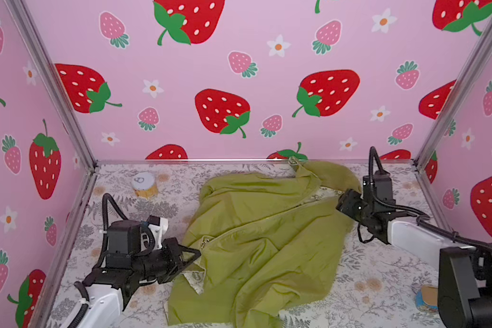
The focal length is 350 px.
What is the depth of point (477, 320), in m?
0.49
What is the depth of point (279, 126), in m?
1.17
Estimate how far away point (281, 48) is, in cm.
96.6
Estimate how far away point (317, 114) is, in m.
1.13
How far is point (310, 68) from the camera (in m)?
1.00
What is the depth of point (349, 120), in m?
1.15
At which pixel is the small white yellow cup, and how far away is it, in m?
(144, 185), 1.106 m
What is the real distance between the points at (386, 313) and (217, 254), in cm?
46.5
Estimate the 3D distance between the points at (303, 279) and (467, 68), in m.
0.76
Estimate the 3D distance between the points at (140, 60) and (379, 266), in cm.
89.6
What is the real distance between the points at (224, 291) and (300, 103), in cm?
62.1
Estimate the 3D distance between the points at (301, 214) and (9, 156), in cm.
78.9
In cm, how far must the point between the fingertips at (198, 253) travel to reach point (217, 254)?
6.4
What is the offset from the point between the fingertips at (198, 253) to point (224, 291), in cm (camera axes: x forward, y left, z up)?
7.4, -5.8, -11.3
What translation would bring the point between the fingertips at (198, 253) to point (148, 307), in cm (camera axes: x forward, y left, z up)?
8.1, 14.0, -15.6
